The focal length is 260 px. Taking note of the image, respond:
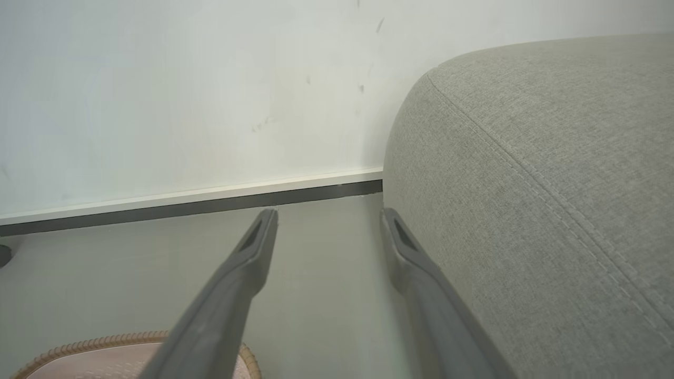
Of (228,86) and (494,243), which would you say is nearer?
(494,243)

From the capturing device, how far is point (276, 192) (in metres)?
0.575

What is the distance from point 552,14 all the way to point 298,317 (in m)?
0.619

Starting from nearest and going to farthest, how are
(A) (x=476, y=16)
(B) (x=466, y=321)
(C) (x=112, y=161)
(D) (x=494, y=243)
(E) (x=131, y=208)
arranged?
(B) (x=466, y=321) → (D) (x=494, y=243) → (A) (x=476, y=16) → (C) (x=112, y=161) → (E) (x=131, y=208)

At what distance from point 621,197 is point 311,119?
0.425 m

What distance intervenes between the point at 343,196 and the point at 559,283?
474 mm

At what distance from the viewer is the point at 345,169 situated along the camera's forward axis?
54.5 centimetres

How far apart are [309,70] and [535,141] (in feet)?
1.153

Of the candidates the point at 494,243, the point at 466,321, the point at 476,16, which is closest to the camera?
the point at 466,321

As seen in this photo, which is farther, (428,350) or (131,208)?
(131,208)

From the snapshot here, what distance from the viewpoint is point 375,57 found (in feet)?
1.319

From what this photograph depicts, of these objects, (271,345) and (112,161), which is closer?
(271,345)

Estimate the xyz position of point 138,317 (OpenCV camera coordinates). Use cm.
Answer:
(-35.3, 19.1, 43.4)

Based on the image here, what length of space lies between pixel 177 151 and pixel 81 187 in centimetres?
25.7

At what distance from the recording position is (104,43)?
35.9 centimetres

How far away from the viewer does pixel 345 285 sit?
448 mm

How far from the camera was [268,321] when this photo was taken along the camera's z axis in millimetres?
414

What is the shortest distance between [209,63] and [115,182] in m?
0.352

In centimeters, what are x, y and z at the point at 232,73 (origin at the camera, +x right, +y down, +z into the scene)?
(-17.0, -21.7, 40.3)

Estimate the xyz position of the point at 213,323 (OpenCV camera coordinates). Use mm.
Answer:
(-31, 28, 62)

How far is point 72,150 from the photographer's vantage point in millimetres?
468

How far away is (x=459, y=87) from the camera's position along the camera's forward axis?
0.237m

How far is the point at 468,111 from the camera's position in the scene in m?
0.213
